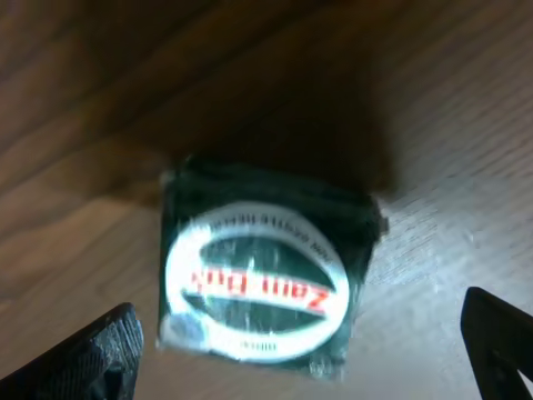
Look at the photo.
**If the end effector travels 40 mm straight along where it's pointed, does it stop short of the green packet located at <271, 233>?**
No

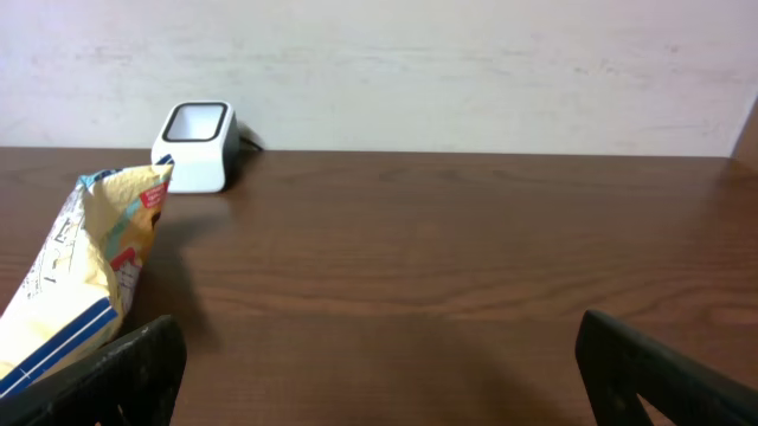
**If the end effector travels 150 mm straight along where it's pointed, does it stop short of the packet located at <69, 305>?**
No

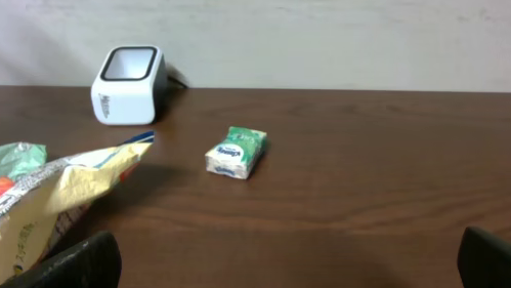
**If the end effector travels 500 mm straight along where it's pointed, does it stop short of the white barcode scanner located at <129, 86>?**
No

